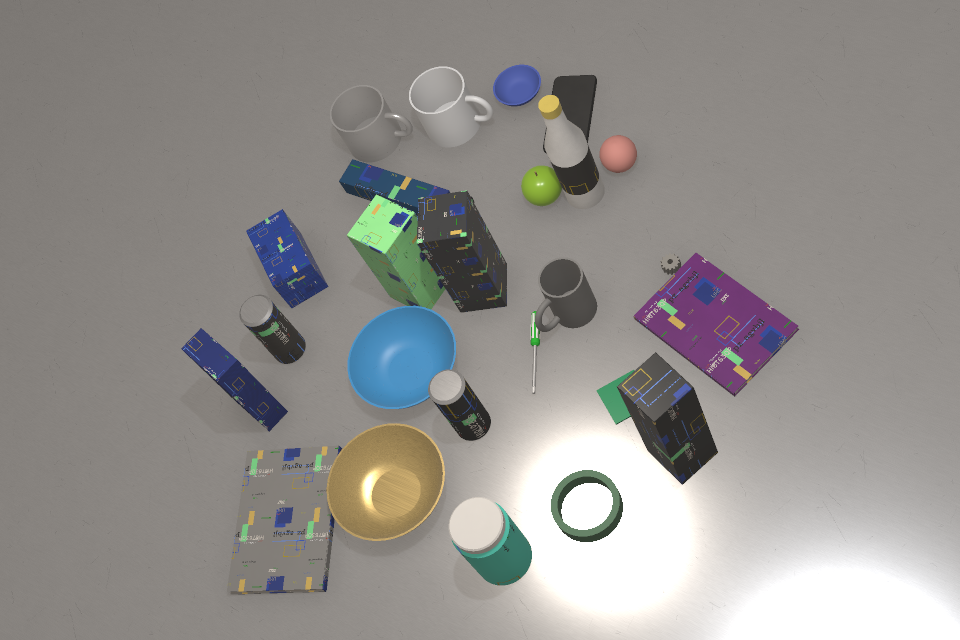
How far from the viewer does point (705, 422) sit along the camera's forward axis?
1.83 metres

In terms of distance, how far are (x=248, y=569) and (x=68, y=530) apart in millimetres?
327

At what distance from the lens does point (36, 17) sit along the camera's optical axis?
8.966 ft

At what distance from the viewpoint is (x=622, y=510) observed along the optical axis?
6.296 ft

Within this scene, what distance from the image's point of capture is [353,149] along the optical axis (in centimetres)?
230.8

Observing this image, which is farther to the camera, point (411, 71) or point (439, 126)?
point (411, 71)

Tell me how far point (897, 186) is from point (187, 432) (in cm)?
111.5

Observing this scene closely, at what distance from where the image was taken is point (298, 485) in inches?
81.48

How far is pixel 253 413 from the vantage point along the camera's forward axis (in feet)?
6.86

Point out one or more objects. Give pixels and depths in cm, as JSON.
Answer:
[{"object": "mug", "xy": [440, 96], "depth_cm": 231.9}, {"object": "bottle", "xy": [570, 156], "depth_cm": 204.8}]

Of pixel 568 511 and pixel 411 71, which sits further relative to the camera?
pixel 411 71

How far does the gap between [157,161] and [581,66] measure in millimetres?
753

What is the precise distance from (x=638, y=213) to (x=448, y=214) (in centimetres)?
32.3

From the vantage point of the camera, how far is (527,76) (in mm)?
2306

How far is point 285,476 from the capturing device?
82.01 inches

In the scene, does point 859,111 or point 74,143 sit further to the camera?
point 74,143

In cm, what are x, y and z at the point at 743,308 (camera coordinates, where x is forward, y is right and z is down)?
(199.9, 36.9, -1.6)

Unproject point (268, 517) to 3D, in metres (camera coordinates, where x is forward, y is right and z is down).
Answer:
(2.059, -0.305, 0.285)
